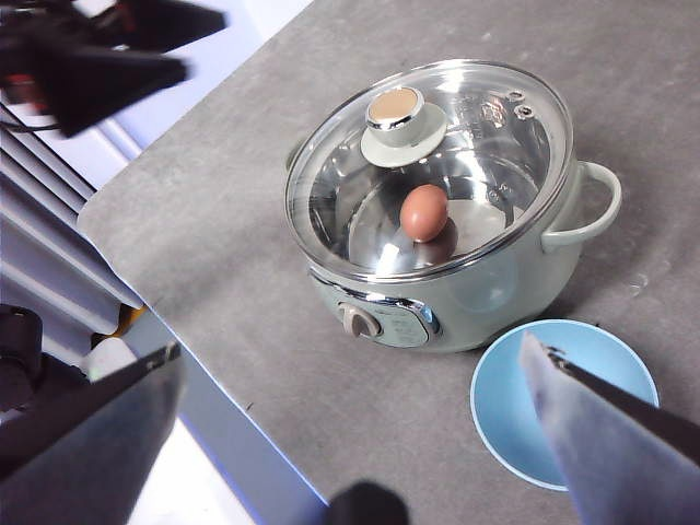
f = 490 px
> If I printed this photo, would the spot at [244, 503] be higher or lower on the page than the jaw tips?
lower
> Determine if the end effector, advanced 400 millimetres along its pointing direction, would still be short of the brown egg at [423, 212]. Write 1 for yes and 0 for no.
0
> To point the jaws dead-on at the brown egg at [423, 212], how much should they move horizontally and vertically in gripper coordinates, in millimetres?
right 57 millimetres / down 43 millimetres
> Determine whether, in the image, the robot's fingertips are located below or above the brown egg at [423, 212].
below
